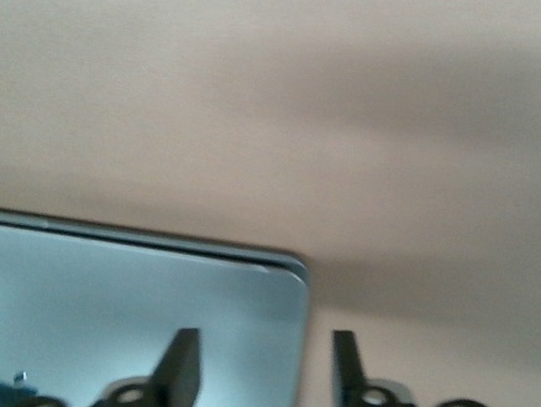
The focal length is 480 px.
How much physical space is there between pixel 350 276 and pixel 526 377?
0.105 meters

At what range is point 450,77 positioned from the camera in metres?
0.183

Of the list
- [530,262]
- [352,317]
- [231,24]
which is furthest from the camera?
[352,317]

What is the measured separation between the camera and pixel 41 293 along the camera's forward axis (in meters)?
0.245

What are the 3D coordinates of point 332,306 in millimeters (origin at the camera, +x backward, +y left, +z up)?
(-233, -31, -50)

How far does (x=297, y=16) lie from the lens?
0.182 metres

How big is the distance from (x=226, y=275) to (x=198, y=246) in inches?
0.73

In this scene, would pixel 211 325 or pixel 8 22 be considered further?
pixel 211 325

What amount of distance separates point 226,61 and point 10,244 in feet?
0.451

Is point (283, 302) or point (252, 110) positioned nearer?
point (252, 110)

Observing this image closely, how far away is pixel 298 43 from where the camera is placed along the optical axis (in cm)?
18.6

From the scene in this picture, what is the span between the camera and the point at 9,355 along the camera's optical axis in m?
0.265

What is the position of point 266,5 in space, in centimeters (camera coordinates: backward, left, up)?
(-18.3, 0.2, 7.7)

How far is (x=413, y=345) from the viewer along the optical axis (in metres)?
0.236

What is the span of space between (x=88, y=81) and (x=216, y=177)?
0.223 ft

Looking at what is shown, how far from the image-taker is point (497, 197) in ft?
0.654

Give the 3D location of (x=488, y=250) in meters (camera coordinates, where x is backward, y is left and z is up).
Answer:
(-0.210, -0.098, -0.021)

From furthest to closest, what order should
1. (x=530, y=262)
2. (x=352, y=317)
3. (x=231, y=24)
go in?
(x=352, y=317) → (x=530, y=262) → (x=231, y=24)

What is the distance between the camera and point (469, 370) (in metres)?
0.237

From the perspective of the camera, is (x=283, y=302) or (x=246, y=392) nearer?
(x=283, y=302)

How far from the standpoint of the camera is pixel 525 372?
0.764ft

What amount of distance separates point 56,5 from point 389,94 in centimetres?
14.0

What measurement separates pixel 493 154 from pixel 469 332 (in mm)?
90
